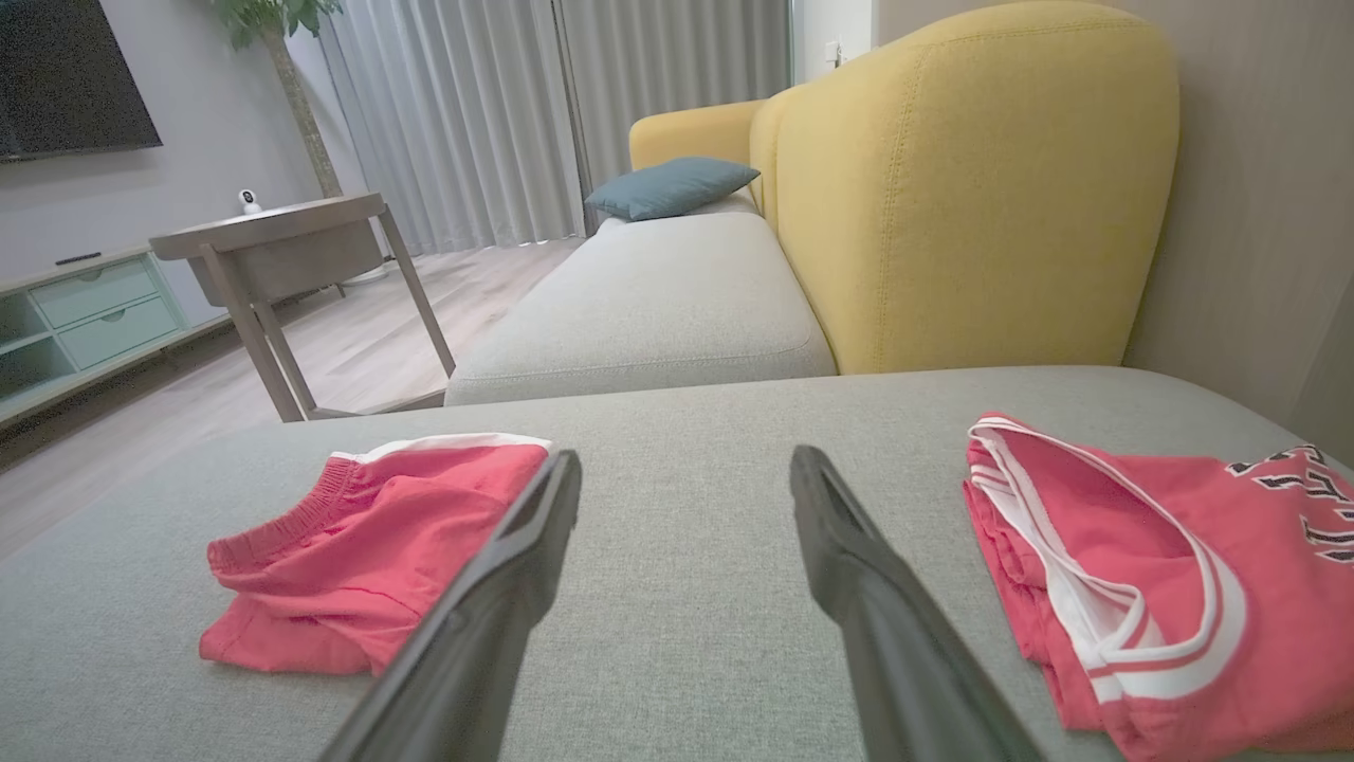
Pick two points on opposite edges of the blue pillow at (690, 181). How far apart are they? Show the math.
Actual span ≈ 51.5 cm
Edge pixels: (601, 210), (745, 165)
Span in pixels = √((745 - 601)² + (210 - 165)²) = 151 px
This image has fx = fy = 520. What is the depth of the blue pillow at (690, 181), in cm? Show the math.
Distance = focal length · actual span / span in pixels = 520 · 51.5 / 151 = 177.4 cm
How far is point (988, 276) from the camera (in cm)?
54.0
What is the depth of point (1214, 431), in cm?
36.2
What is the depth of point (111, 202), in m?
2.013
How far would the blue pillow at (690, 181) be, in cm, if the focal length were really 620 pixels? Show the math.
Distance = focal length · actual span / span in pixels = 620 · 51.5 / 151 = 211.5 cm
